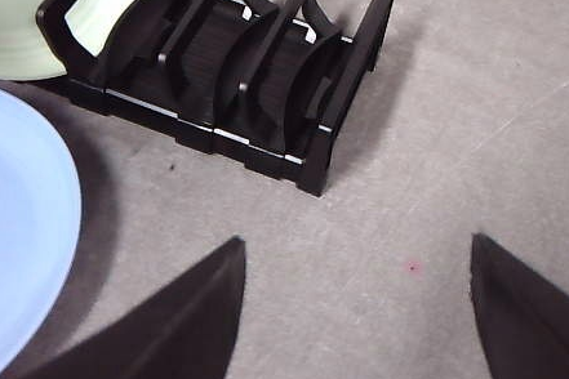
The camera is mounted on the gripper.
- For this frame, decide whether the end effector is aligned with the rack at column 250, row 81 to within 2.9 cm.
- no
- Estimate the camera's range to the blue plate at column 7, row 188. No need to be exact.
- 33 cm
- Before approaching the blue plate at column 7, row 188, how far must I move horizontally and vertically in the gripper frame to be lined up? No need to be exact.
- left 20 cm, down 9 cm
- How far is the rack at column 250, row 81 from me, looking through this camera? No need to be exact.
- 31 cm
